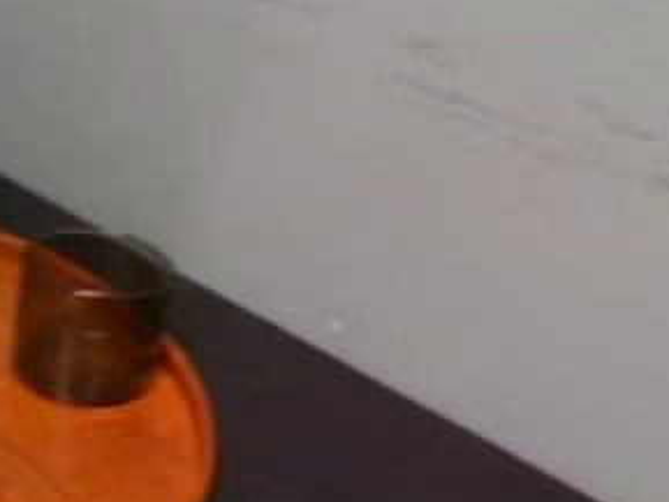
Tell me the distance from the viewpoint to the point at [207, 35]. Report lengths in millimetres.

It's 545 mm away.

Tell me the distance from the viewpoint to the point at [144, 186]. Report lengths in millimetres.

It's 591 mm away.

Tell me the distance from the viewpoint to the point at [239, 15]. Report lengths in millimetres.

It's 531 mm away.

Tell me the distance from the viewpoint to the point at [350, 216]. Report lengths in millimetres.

It's 521 mm away.

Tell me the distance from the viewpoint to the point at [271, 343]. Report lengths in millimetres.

It's 525 mm away.

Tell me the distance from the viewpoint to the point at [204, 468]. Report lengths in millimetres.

It's 376 mm away.

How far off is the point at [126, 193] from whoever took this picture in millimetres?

600 mm, roughly.

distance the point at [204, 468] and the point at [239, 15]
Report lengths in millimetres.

About 268 mm, straight-line.

